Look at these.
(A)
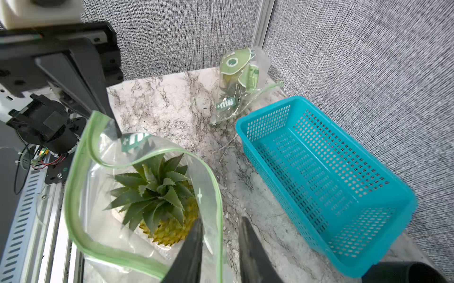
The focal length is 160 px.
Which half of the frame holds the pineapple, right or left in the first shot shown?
left
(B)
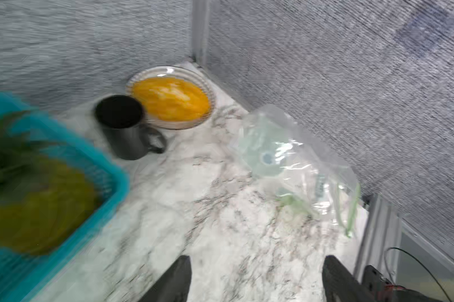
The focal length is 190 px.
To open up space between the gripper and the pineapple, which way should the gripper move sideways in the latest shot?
right
